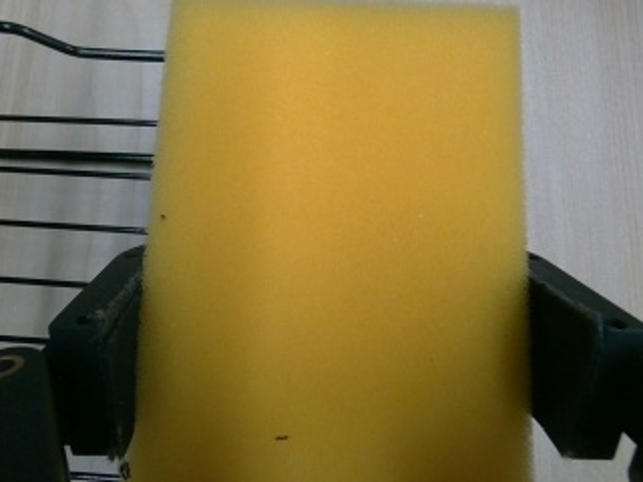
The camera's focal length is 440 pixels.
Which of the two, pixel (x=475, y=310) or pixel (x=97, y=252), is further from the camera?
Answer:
Pixel (x=97, y=252)
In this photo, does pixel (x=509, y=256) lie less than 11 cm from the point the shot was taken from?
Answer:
Yes
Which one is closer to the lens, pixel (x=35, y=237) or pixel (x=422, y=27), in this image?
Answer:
Pixel (x=422, y=27)
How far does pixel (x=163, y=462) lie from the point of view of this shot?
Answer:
About 7.2 cm
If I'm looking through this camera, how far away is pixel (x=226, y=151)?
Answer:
About 7.5 cm
